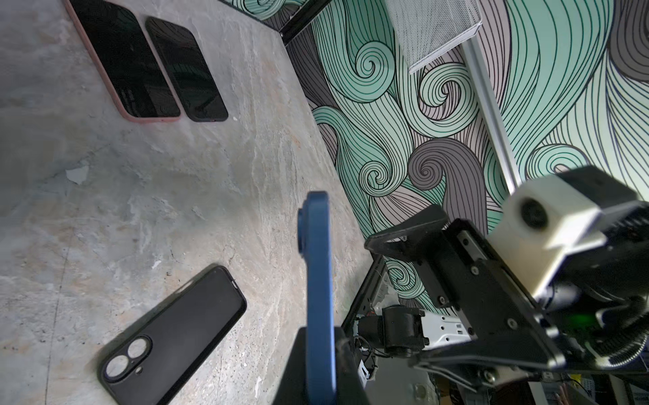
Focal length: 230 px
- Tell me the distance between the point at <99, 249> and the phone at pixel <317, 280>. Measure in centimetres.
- ~27.1 cm
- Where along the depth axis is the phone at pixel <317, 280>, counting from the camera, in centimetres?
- ~6.8 cm
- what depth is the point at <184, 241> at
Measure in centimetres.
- ~29.3 cm
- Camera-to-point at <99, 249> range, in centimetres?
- ~22.6 cm
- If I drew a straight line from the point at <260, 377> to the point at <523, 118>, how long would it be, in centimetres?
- ~73.6 cm
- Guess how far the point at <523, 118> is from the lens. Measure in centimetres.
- ~53.5 cm
